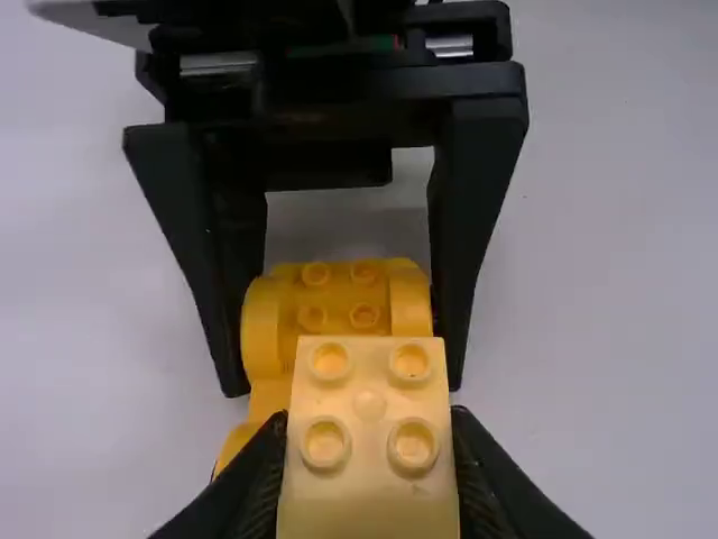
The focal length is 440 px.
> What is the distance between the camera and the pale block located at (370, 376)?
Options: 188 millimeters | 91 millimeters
91 millimeters
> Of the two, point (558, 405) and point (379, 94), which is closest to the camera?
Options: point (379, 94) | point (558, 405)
point (379, 94)
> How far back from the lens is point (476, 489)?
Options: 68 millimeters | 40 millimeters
68 millimeters
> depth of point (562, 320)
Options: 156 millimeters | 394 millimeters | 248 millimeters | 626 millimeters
156 millimeters
